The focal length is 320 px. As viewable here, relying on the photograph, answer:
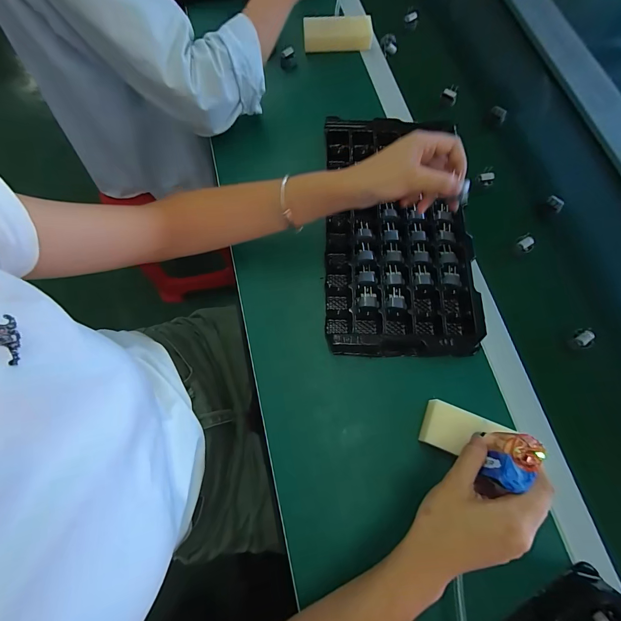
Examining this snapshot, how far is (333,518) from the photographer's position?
0.348 metres

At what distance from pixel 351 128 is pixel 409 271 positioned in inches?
9.79

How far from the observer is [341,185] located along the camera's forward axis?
1.108ft

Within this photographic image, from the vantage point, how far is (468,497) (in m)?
0.291

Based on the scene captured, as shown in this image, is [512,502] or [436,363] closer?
[512,502]

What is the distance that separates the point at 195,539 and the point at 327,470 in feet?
0.856

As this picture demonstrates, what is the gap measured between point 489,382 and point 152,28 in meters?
0.600

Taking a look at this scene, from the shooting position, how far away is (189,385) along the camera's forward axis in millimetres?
448

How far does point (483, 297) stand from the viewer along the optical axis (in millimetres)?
410

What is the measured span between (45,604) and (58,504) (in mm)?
45

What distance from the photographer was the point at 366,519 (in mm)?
344

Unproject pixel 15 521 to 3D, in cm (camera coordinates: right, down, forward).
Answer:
(-14.8, 10.6, 16.1)

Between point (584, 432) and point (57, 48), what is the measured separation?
3.970ft

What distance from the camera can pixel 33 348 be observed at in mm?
204

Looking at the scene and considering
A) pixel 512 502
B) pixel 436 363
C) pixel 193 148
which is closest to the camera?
pixel 512 502

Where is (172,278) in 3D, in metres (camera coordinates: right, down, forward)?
(-0.437, -0.103, 1.017)

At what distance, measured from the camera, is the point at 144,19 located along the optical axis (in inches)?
15.15

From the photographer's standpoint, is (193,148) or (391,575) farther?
(193,148)

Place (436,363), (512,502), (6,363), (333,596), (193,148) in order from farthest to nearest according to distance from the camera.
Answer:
(193,148) > (436,363) > (333,596) > (512,502) > (6,363)

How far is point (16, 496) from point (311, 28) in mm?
731

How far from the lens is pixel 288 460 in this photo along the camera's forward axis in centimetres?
37.7

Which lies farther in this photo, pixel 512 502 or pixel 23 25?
pixel 23 25

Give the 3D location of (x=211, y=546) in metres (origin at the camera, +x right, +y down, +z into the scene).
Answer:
(-0.148, 0.354, 0.479)
